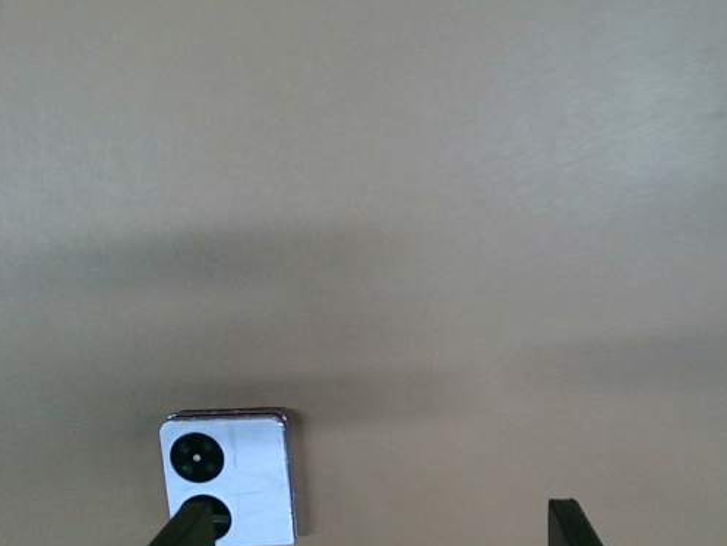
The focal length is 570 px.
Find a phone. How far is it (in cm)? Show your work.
Location: (231, 479)
Edge pixels: (166, 483), (290, 478)
Size in the image = sqrt((290 - 166)^2 + (483 - 478)^2) = 124 px
True size: about 7.3 cm
Depth = focal length * true size / size in the image = 570 * 7.3 / 124 = 33.6 cm
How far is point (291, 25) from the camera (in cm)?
30.2
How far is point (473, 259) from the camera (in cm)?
32.7
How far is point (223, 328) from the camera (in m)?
0.332
